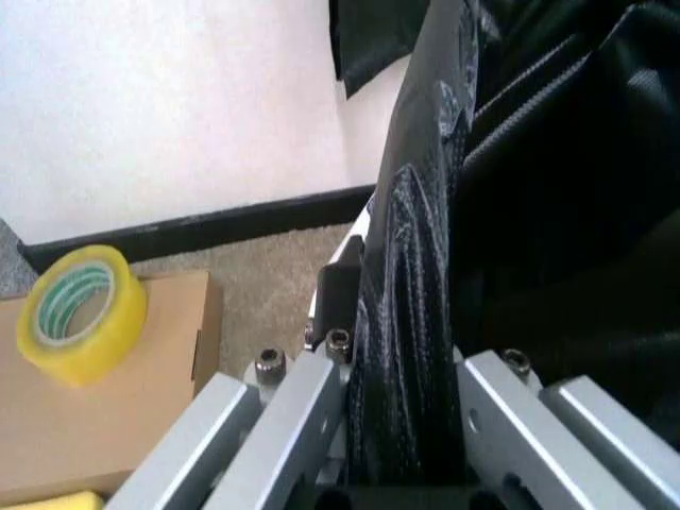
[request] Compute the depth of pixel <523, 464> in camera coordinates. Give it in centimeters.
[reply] 6
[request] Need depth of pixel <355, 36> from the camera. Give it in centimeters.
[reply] 32
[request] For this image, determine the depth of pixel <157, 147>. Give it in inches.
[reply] 17
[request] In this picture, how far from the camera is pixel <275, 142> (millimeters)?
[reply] 462
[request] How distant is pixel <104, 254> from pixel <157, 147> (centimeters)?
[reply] 12
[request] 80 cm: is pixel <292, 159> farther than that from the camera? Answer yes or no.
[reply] No.
